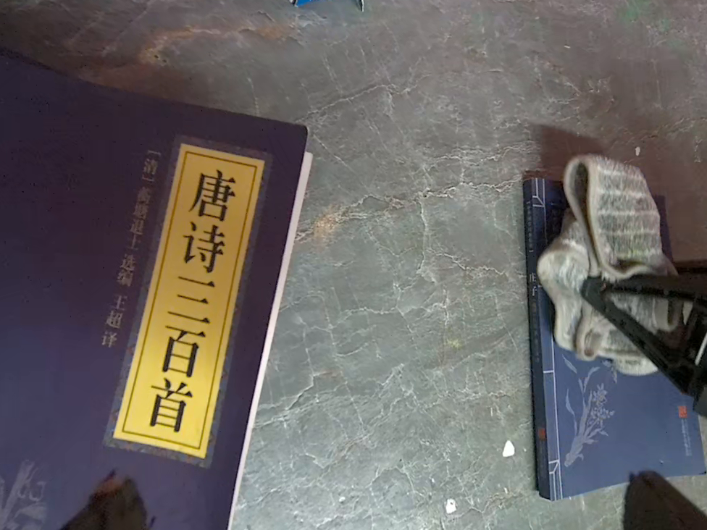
If the gripper sweeps from the far left of the camera view to the far right, does it pass the larger dark blue book seen at (11, 327) after or before passing its current position? -> Before.
In a 1x2 grid whose cells are indexed by increasing x, which cell contains the grey looped cloth seen at (605, 242), column 1 or column 0? -> Column 1.
